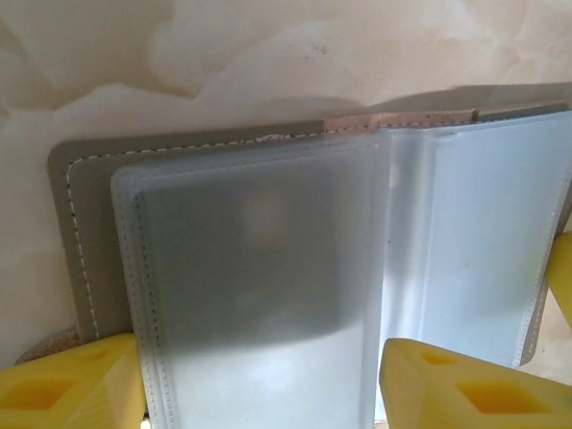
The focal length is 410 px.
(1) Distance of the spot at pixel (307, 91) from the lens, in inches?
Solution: About 3.7 in
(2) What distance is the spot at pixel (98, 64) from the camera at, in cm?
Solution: About 7.4 cm
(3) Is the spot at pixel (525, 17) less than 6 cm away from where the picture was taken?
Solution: No
